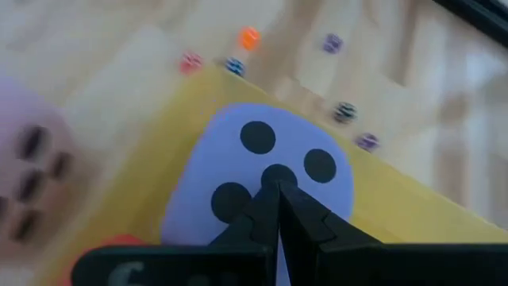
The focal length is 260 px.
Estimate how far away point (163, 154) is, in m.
0.186
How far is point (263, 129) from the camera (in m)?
0.124
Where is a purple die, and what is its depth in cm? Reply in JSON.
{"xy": [332, 44], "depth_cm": 27.7}
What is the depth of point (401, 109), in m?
0.282
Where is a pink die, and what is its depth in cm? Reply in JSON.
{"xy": [37, 160], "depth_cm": 12.3}
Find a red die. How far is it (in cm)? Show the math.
Position in the image: (191, 63)
Endpoints: (181, 60), (200, 67)
Span in the image = sqrt((200 - 181)^2 + (67 - 60)^2) = 20 px
Actual span: about 1.8 cm
Depth = focal length * actual span / span in the image = 260 * 1.8 / 20 = 23.4 cm
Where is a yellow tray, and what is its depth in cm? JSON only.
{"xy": [402, 213], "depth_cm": 23.2}
